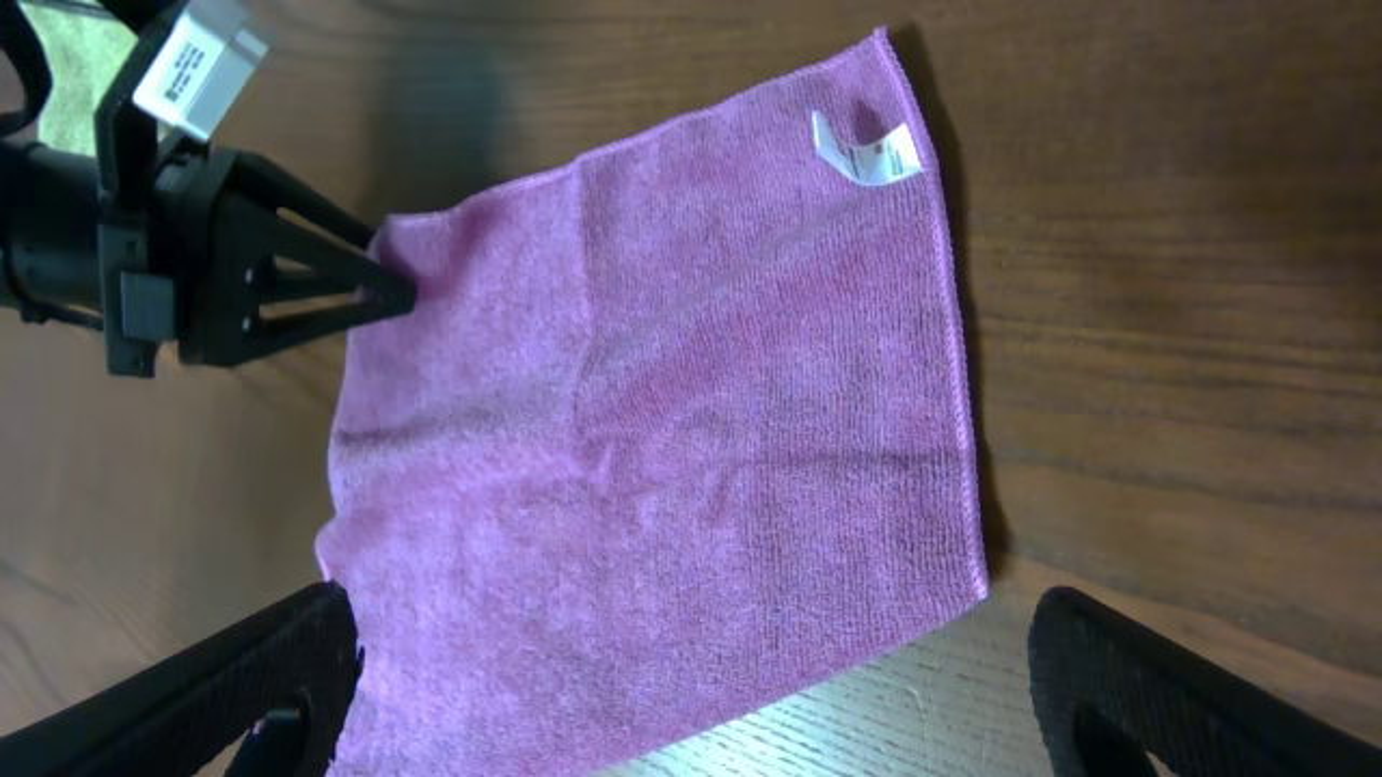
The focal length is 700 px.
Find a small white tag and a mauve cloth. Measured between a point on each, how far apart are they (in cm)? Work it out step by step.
Small white tag: at (879, 162), depth ≈ 22.9 cm
Mauve cloth: at (655, 493), depth ≈ 25.8 cm
Difference across the image ≈ 13.5 cm
Depth difference = 25.8 − 22.9 = 2.9 cm
Total distance = √(difference across the image² + depth difference²) = √(13.5² + 2.9²) = 13.8 cm
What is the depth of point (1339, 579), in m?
0.17
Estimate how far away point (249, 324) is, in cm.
27.2
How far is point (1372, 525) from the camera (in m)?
0.16
